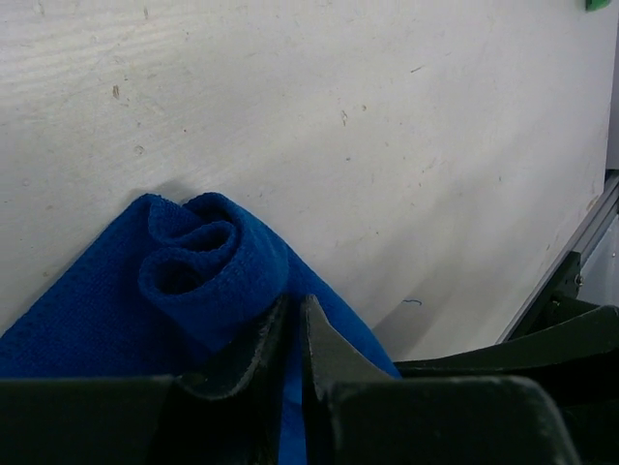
I need the actual distance from the spot at (360, 227) to the spot at (491, 336), not the on-screen one.
(A) 23.6 cm
(B) 91.2 cm
(C) 46.4 cm
(D) 179.2 cm

A

Say which is nearer to the lens: the spot at (491, 336) or the spot at (69, 162).
(A) the spot at (491, 336)
(B) the spot at (69, 162)

B

How far back from the lens is the spot at (588, 316)?
(A) 10.2 cm
(B) 25.1 cm
(C) 6.5 cm
(D) 16.0 cm

D

By what amount is the spot at (506, 111) deeper than the spot at (360, 227)?
(A) 8.9 cm
(B) 19.1 cm

A

I want to know how far the spot at (195, 138) is from the camera.
(A) 25.0 cm
(B) 13.7 cm
(C) 45.5 cm

B

Is the spot at (220, 201) more distant from the camera than 8 cm?
(A) Yes
(B) No

A

need distance the spot at (506, 111) to the spot at (588, 316)
(A) 9.9 cm
(B) 5.2 cm
(C) 19.0 cm

C

